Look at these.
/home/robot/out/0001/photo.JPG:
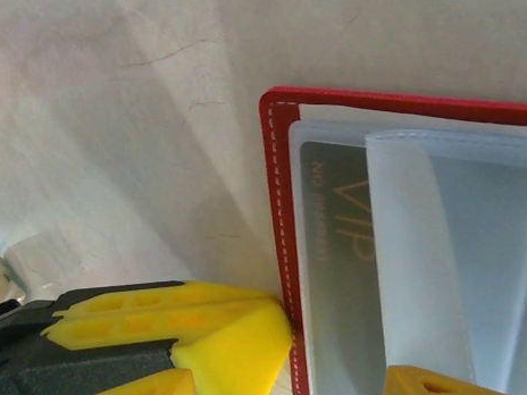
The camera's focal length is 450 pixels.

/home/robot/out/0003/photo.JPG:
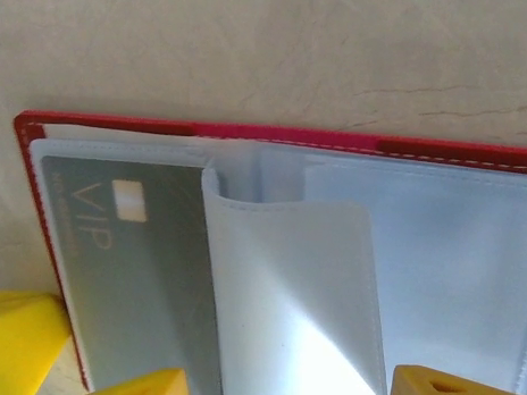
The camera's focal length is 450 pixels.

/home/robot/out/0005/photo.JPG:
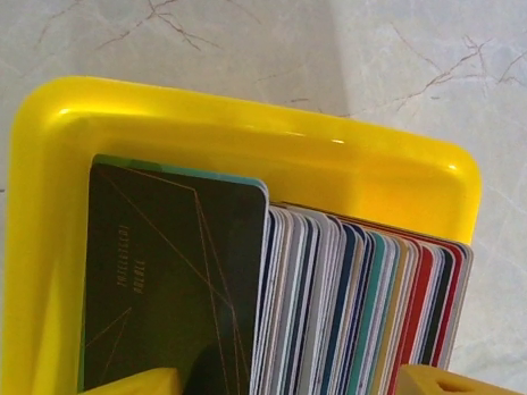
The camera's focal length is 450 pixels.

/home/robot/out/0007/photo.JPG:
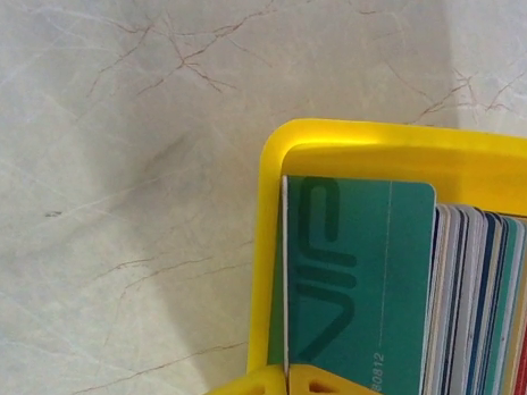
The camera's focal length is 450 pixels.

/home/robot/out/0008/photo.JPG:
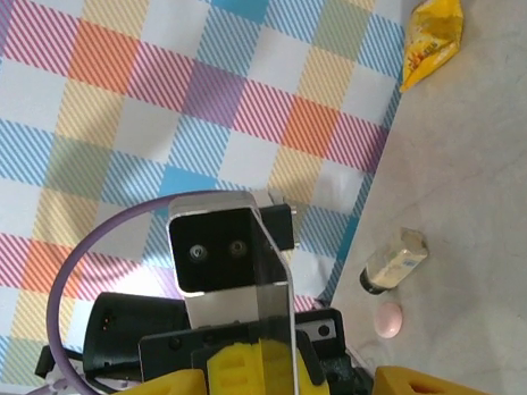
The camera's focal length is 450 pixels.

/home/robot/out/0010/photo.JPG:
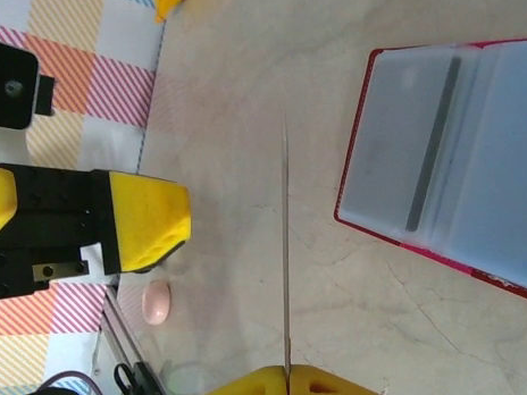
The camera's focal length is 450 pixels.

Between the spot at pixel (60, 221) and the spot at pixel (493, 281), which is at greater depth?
the spot at pixel (60, 221)
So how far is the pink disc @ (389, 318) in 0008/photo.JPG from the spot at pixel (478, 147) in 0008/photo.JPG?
Best guess: 250 millimetres.
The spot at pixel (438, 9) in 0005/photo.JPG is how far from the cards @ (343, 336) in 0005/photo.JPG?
About 102 millimetres, straight-line.
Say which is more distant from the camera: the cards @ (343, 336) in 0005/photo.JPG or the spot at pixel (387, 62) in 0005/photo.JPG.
The spot at pixel (387, 62) in 0005/photo.JPG is deeper.
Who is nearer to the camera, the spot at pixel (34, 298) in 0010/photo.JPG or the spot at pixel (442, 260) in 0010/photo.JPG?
Closer: the spot at pixel (442, 260) in 0010/photo.JPG
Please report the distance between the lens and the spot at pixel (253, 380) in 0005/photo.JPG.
The camera is 80 millimetres from the spot at pixel (253, 380) in 0005/photo.JPG.
